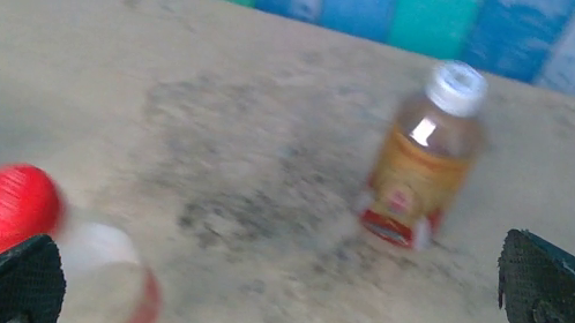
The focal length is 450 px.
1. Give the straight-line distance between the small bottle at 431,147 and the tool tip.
About 23.2 centimeters.
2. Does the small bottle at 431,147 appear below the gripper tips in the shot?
No.
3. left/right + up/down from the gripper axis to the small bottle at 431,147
Right 10.1 centimeters, down 9.3 centimeters.
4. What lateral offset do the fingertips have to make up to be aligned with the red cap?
Left 9.0 centimeters.
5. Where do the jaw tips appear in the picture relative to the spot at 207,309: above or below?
Above.
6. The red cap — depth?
About 15.1 centimeters.
